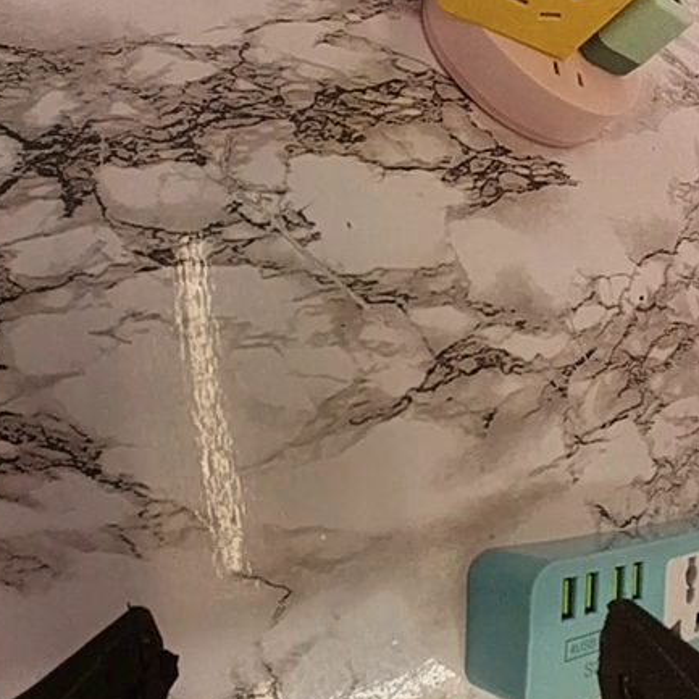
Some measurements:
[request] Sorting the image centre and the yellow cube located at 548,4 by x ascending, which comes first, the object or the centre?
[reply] the centre
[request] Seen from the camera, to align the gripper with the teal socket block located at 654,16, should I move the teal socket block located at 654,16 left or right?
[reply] left
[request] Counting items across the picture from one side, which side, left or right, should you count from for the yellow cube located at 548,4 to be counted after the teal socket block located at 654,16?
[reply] right
